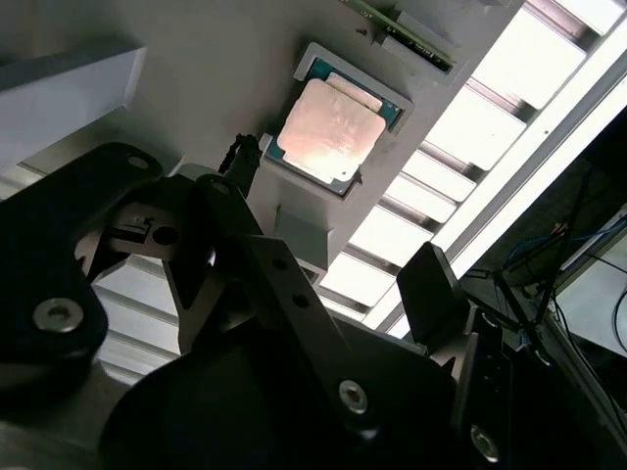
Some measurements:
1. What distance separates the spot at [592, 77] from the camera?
It's roughly 19.2 cm from the lens.
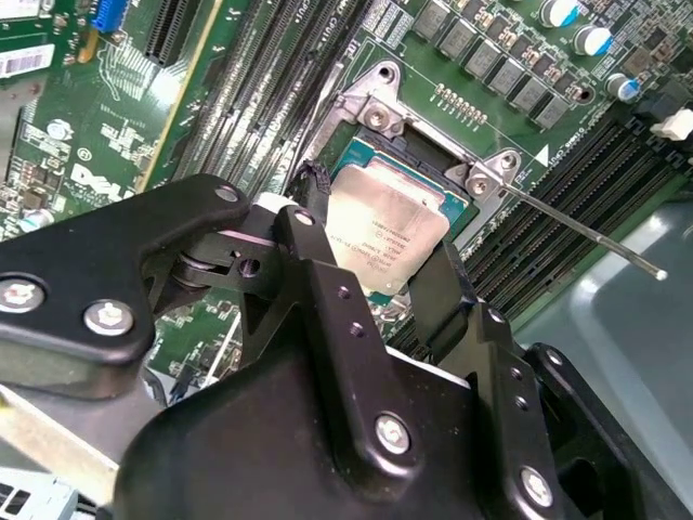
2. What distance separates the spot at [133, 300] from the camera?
It's roughly 6.7 cm from the lens.
